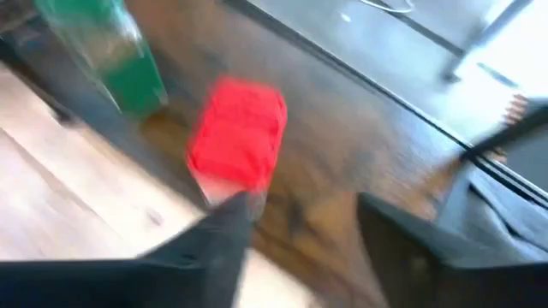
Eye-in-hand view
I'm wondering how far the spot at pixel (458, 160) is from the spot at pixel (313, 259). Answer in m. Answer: 0.182 metres.
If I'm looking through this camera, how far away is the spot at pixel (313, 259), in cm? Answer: 22.3 centimetres.
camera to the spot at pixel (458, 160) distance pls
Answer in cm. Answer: 28.0 centimetres.
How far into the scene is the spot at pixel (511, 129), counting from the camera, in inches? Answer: 9.6 inches.
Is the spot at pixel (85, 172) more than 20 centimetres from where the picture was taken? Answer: Yes.
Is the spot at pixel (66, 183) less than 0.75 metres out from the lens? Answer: Yes.
